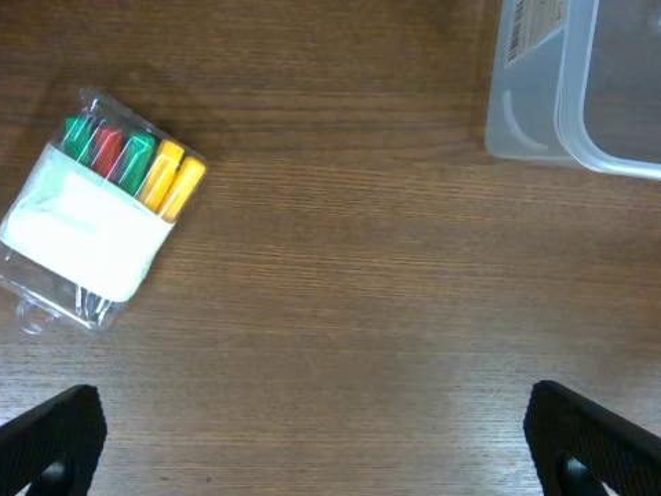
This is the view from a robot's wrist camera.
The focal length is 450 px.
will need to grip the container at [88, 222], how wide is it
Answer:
Around 6.8 centimetres.
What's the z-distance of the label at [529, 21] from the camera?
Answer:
Around 20.8 centimetres.
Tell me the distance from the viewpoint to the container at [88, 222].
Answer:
Around 21.6 centimetres.
